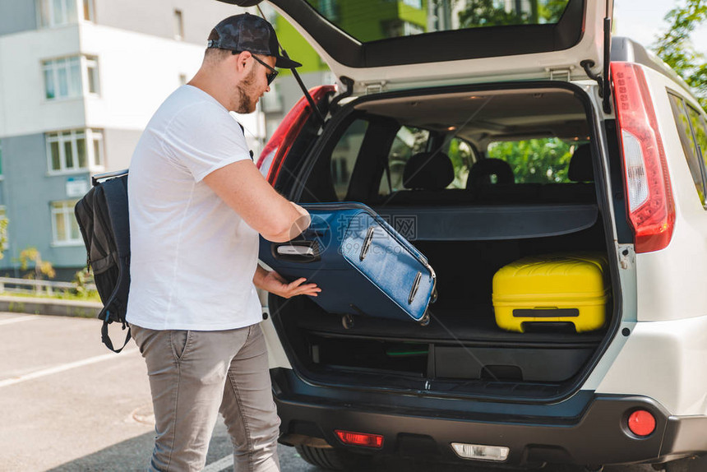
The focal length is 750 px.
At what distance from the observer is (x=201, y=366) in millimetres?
2195

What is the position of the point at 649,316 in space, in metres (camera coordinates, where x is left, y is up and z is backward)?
(-0.94, -0.26, -2.37)

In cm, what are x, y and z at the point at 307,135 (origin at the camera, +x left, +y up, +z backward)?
(21, 45, -332)

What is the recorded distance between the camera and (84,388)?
217 inches

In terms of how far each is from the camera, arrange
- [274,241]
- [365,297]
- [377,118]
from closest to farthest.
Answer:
[274,241] → [365,297] → [377,118]

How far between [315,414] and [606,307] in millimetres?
1125

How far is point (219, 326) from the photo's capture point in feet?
7.32

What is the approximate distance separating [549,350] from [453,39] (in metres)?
1.32

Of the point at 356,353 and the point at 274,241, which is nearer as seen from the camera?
the point at 274,241

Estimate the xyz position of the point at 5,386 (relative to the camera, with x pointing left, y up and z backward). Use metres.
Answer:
(2.63, -1.14, -5.63)

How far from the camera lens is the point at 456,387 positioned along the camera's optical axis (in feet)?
8.84

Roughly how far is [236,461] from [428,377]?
78 cm

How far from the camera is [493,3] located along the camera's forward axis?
3.04 metres

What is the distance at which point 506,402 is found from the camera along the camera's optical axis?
2551 millimetres

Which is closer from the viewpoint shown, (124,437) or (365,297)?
(365,297)

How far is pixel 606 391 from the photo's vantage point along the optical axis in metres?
2.39

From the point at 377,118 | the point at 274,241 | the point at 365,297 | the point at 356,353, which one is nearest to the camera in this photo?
the point at 274,241

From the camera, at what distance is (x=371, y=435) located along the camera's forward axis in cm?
267

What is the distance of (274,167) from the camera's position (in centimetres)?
316

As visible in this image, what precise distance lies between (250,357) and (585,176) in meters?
2.14

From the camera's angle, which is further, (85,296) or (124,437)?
(85,296)

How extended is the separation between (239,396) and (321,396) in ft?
1.43

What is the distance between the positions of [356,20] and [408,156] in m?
1.62
